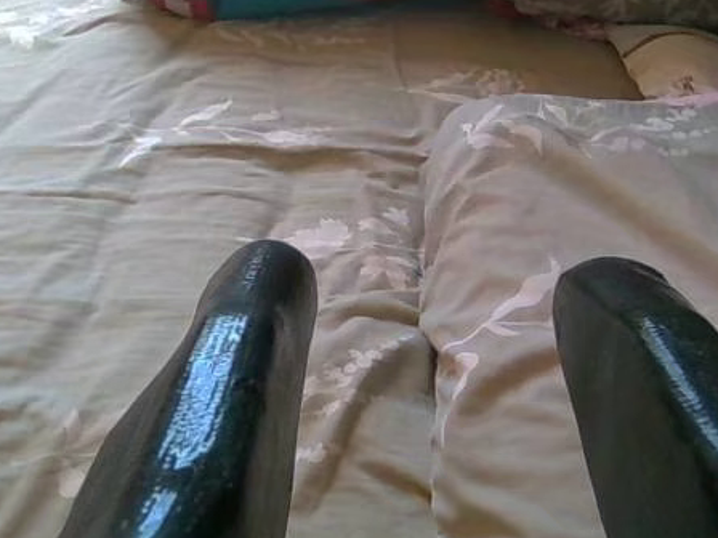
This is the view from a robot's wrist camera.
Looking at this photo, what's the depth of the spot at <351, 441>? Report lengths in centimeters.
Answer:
The depth is 43.2 centimetres.
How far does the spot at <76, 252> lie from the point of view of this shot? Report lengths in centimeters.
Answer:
I'd say 55.5 centimetres.
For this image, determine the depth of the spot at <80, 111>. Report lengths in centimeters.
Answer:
About 70.5 centimetres.
